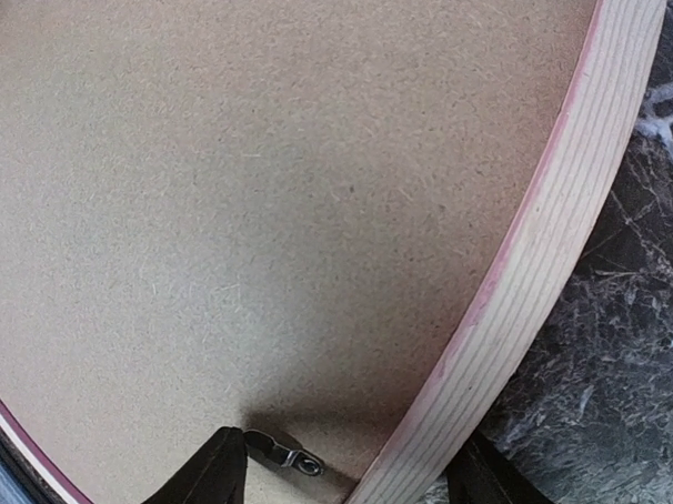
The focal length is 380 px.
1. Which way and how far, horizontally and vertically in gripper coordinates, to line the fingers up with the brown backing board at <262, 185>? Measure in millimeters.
left by 20 mm; up by 64 mm
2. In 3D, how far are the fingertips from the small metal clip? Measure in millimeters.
~16 mm
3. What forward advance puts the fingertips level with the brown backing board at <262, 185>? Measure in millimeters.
~23 mm
